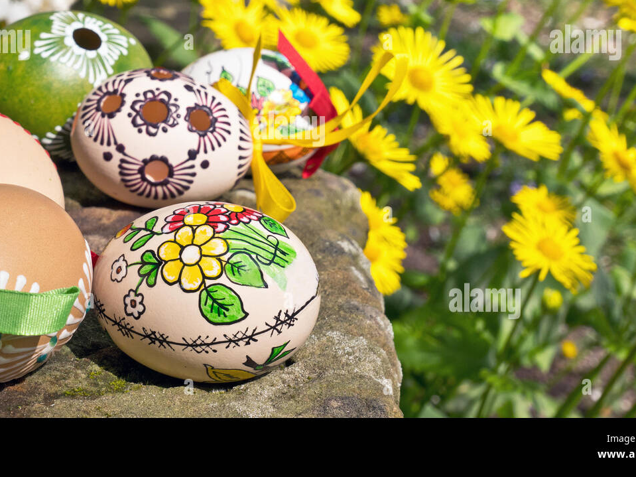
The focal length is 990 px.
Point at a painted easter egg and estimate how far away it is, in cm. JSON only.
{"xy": [206, 292], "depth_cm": 23.3}
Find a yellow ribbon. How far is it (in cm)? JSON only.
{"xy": [311, 138], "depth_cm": 29.6}
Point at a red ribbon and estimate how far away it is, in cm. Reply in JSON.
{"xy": [315, 101], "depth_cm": 30.0}
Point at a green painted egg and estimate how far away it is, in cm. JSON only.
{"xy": [51, 71], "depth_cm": 28.5}
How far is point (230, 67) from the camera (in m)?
0.31
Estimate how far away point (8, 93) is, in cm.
28.3
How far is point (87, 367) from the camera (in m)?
0.25
